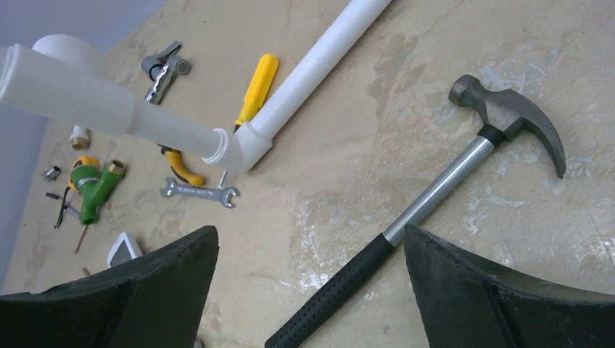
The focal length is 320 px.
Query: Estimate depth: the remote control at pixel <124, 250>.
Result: Roughly 366 mm.
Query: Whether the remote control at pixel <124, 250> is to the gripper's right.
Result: No.
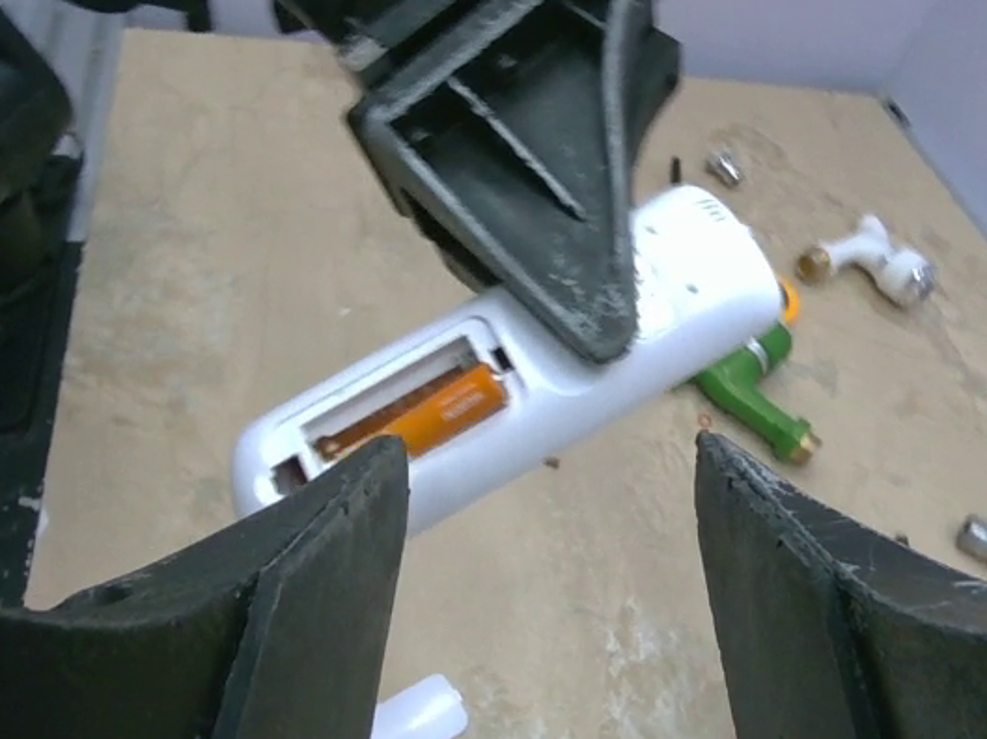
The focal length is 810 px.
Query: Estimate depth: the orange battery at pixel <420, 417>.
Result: Roughly 188 mm.
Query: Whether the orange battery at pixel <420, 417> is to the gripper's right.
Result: No.
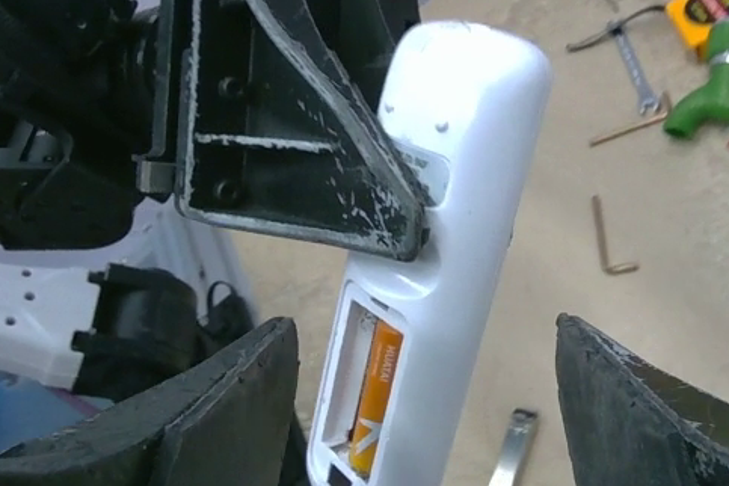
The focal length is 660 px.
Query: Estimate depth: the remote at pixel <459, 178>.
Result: Roughly 147 mm.
